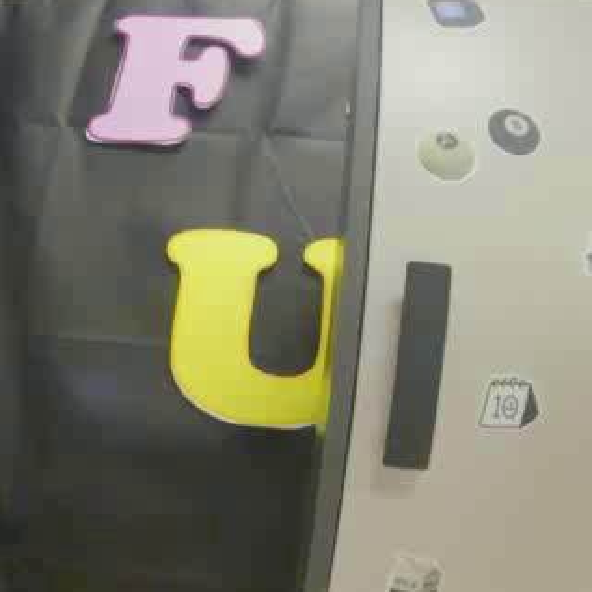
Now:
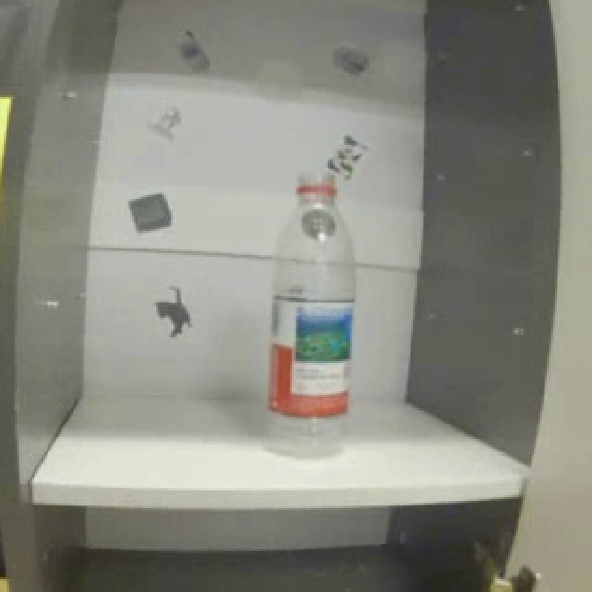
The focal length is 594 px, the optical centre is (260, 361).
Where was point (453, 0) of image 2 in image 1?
out of view
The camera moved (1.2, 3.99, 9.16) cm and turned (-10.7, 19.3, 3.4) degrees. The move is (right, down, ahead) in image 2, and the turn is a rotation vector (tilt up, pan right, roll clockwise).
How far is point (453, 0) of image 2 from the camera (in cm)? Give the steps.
In image 1: out of view, so can't triangulate
Estimated depth ≈ 53.0 cm
